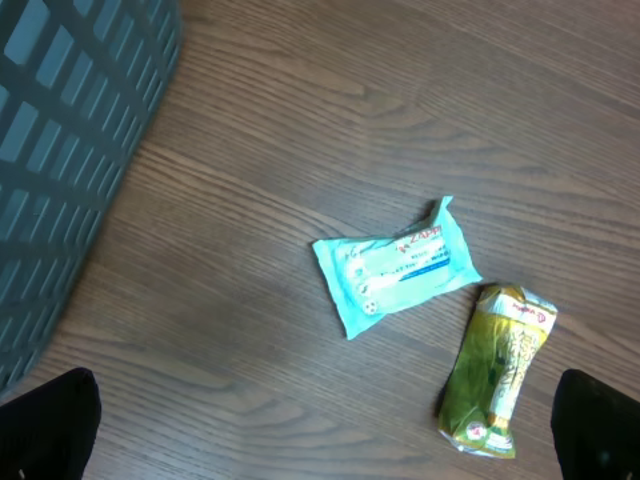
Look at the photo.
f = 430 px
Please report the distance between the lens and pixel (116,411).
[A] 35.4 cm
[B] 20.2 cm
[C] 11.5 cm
A
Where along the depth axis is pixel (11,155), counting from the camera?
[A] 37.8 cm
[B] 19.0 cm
B
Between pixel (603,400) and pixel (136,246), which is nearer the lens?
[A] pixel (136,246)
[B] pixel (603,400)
B
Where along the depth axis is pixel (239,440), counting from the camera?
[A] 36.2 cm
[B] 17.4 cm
A
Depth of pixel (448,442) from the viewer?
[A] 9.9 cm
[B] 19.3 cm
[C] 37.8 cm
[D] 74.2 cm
C
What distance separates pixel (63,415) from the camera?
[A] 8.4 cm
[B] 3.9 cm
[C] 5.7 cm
A
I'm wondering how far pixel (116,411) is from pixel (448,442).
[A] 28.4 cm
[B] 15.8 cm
A
